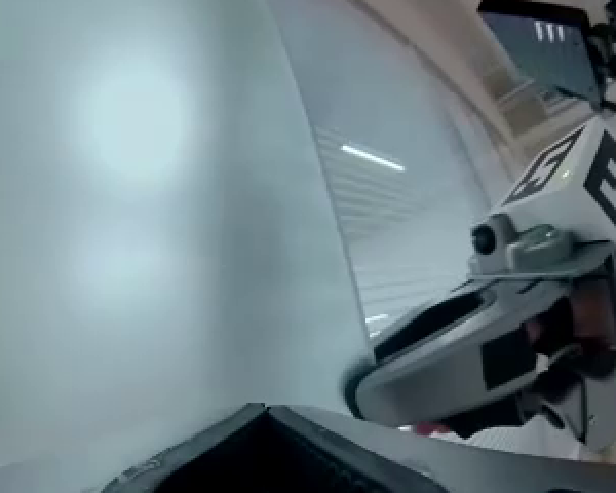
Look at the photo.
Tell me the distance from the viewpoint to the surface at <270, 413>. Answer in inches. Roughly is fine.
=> about 4 inches
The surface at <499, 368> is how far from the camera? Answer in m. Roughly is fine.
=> about 0.12 meters
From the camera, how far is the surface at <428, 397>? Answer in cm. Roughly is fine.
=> about 12 centimeters
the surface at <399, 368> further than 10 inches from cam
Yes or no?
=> no
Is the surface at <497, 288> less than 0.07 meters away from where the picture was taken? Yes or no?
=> no
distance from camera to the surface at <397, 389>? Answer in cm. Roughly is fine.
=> about 13 centimeters
